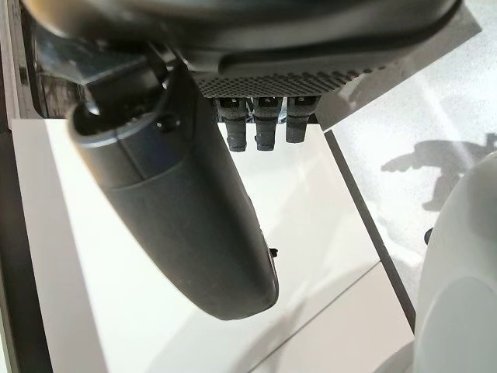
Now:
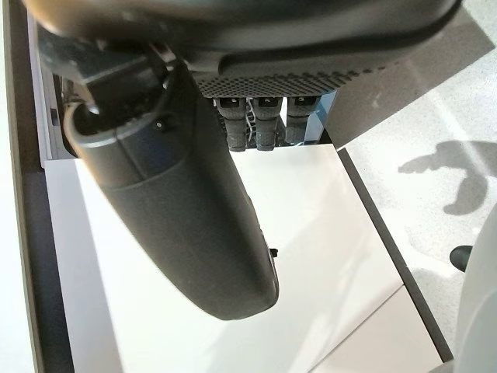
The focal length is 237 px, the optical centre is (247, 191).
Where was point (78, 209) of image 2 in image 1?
[48, 173]
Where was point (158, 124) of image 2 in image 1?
on the gripper
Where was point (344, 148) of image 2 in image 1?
[330, 129]
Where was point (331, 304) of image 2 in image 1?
[311, 278]
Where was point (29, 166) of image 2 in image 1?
out of view
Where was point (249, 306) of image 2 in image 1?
on the gripper
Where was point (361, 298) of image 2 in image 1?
[339, 273]
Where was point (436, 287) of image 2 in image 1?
[409, 266]
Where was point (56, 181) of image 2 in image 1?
[24, 142]
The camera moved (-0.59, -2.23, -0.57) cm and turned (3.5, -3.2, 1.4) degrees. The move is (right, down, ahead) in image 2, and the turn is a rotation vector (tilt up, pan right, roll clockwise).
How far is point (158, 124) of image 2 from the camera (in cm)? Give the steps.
In image 1: it moves with the camera, so can't triangulate
Estimated depth ≈ 5.0 cm
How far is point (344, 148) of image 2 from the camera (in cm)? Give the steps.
In image 1: (330, 129)
Lens distortion: small
Without the rotation = (330, 129) rotated by (-3.5, 3.2, -1.4) degrees = (342, 141)
Shift in y = 141 − 148 = -7 px, too small to triangulate
Estimated depth ≈ 94.6 cm
